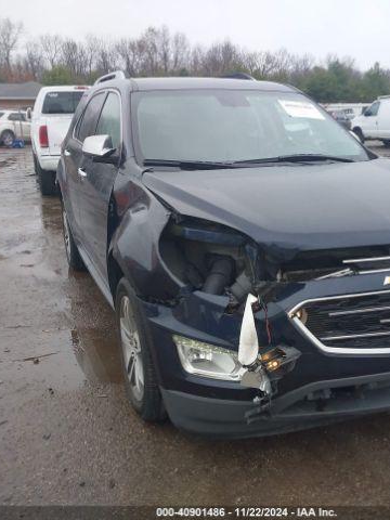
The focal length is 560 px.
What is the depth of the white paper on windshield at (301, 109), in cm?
431.6
